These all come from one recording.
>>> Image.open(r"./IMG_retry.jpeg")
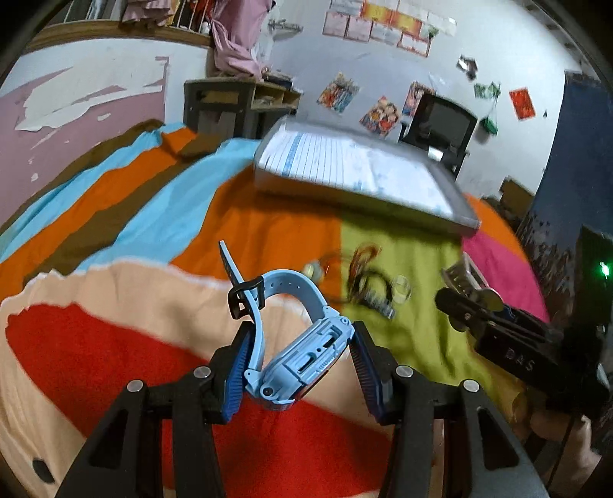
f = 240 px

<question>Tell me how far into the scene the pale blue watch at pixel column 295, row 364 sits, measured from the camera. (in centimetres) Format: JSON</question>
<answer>{"result_cm": 9.2}</answer>
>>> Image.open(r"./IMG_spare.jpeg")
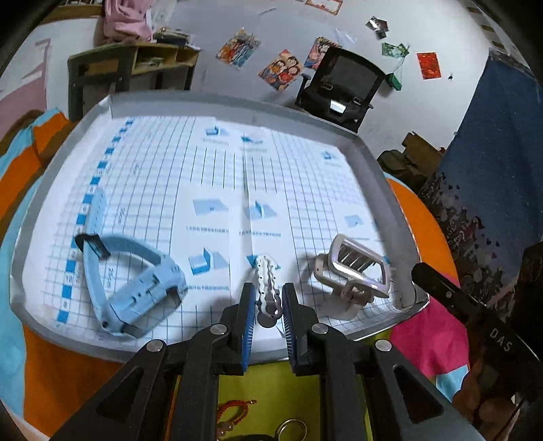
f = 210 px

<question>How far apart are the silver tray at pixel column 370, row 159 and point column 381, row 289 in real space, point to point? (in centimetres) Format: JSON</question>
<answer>{"result_cm": 18.8}</answer>
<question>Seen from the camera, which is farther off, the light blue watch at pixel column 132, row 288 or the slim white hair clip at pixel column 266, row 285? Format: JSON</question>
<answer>{"result": "slim white hair clip"}</answer>
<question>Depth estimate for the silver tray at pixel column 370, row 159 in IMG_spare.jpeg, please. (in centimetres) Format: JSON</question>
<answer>{"result_cm": 24.5}</answer>
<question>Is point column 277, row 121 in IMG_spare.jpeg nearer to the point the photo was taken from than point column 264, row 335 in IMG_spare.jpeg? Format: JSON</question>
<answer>{"result": false}</answer>
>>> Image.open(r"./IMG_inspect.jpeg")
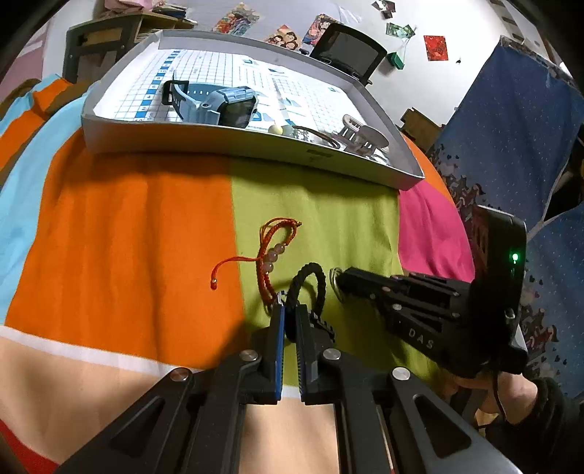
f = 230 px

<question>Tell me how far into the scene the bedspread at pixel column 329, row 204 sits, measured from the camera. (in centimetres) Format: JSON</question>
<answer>{"result_cm": 20.4}</answer>
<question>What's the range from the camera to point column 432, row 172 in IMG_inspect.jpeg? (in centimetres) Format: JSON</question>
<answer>{"result_cm": 39.9}</answer>
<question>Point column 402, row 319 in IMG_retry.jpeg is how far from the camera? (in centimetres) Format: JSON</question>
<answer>{"result_cm": 25.3}</answer>
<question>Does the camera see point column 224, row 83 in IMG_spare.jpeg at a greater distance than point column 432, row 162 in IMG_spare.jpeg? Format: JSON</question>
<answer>{"result": true}</answer>
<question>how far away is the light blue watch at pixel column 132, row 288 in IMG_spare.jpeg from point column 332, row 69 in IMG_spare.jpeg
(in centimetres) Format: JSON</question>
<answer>{"result_cm": 158.4}</answer>
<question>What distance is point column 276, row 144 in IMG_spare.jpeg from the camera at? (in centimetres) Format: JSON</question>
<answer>{"result_cm": 22.8}</answer>
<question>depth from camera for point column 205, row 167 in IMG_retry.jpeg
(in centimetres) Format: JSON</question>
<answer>{"result_cm": 41.7}</answer>
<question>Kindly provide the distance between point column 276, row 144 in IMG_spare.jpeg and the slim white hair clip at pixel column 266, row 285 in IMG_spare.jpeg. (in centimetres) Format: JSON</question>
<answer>{"result_cm": 16.9}</answer>
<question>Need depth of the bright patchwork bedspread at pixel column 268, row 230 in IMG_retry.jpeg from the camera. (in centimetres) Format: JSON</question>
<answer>{"result_cm": 28.4}</answer>
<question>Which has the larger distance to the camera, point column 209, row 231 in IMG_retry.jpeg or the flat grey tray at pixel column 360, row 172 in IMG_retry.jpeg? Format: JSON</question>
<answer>{"result": "flat grey tray at pixel column 360, row 172 in IMG_retry.jpeg"}</answer>
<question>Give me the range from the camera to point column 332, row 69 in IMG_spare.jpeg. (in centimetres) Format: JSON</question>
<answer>{"result_cm": 103.2}</answer>
